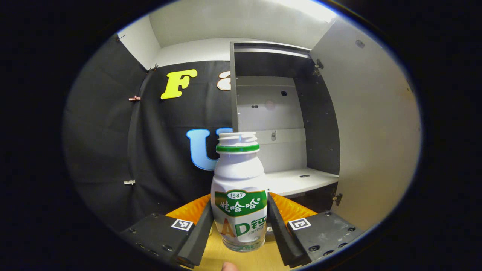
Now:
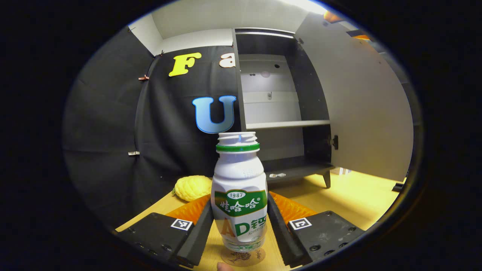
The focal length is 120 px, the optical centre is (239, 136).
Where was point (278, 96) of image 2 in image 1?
[283, 135]
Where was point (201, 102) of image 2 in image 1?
[196, 134]
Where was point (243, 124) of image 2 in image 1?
hidden
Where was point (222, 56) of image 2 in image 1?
[220, 75]
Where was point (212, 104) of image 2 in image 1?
[208, 137]
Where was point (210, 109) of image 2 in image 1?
[206, 143]
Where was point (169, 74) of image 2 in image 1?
[161, 97]
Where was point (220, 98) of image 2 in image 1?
[217, 131]
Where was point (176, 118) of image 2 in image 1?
[169, 150]
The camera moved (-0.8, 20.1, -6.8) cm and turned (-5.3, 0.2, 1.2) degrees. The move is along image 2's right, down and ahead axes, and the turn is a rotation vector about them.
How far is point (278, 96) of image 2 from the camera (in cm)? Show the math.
Same point in image 1: (283, 135)
Lens distortion: too large to triangulate
Depth ≈ 65.1 cm
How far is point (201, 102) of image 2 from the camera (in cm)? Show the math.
Same point in image 1: (196, 134)
Lens distortion: too large to triangulate
Depth ≈ 80.4 cm
